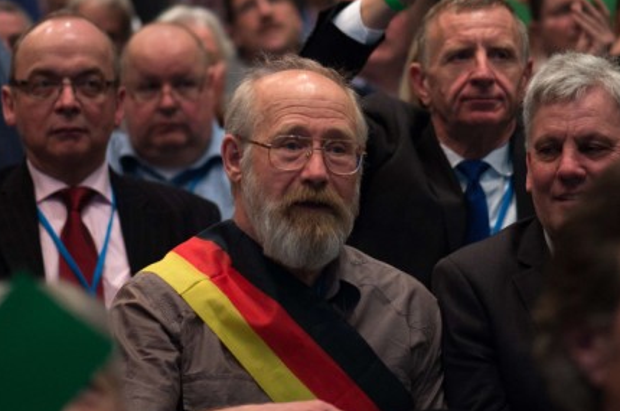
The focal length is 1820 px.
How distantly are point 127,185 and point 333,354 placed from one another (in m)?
1.34

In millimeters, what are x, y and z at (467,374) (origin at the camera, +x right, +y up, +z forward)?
(320, -341, 3692)

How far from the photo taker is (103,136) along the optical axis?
4.83m

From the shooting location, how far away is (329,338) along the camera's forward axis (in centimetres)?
365

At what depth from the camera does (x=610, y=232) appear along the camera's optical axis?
7.19 ft

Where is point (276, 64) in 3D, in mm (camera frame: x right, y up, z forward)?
(-77, 322, 4132)

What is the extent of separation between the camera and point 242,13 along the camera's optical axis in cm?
756

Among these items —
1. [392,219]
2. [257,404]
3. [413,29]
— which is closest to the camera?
[257,404]

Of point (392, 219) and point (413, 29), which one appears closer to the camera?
point (392, 219)

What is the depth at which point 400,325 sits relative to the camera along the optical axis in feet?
12.3

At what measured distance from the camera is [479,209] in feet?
15.3

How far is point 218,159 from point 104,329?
356 centimetres

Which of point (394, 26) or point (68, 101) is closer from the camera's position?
point (68, 101)

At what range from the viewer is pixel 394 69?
6226 mm

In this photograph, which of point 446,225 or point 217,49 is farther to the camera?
point 217,49

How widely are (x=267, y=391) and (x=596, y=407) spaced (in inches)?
55.7

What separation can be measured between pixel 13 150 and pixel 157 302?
2.11m

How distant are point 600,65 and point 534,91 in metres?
0.15

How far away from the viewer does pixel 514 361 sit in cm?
367

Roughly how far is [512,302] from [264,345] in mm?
520

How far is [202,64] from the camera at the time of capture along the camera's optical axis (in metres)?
5.66

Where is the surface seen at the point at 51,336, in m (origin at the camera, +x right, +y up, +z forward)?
(-0.29, -0.15, 2.04)

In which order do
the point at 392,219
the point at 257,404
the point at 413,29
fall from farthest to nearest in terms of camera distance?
the point at 413,29
the point at 392,219
the point at 257,404
